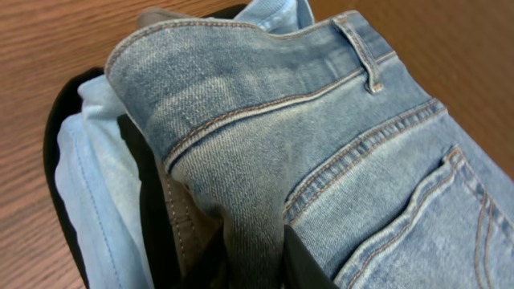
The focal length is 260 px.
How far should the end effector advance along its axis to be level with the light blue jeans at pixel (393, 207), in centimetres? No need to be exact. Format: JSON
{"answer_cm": 3}

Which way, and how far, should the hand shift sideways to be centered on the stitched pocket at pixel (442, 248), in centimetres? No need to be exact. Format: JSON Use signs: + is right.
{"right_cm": 10}

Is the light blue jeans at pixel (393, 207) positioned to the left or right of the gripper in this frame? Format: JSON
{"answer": "right"}

